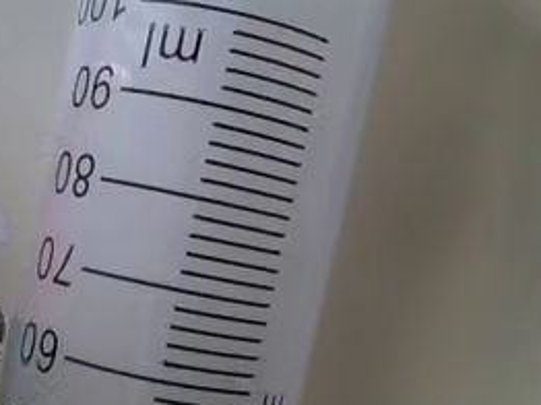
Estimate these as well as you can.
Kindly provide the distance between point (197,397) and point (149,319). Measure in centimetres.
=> 1.0
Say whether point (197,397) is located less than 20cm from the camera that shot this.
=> yes
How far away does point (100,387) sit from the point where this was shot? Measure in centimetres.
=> 8.7
